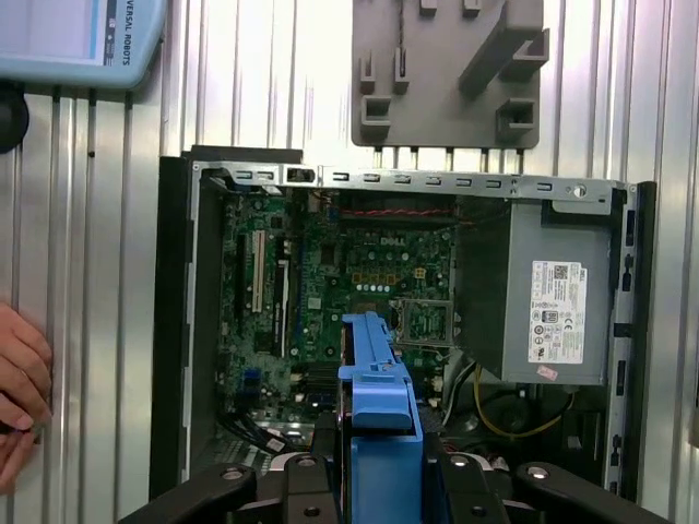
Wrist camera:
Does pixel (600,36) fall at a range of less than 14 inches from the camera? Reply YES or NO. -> NO
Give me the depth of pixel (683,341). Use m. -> I'd estimate 0.493 meters.
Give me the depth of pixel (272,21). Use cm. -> About 47.9 centimeters.
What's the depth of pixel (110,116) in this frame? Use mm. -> 478 millimeters from the camera.
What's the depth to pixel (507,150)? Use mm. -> Estimated at 484 millimeters.
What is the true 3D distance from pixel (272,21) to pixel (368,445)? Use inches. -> approx 19.2 inches
